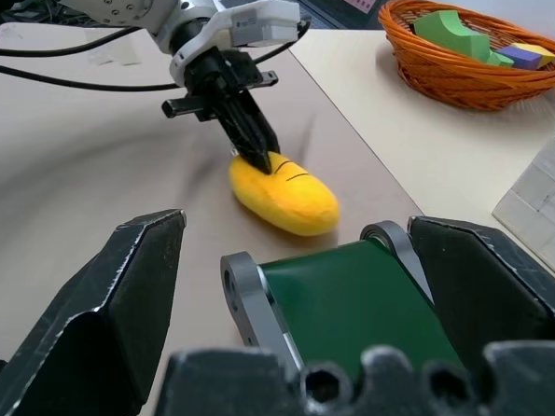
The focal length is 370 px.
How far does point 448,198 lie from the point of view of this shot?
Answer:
38 cm
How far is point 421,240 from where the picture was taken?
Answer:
10 cm
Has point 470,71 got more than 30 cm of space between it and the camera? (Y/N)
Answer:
Y
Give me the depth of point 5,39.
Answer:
42 cm
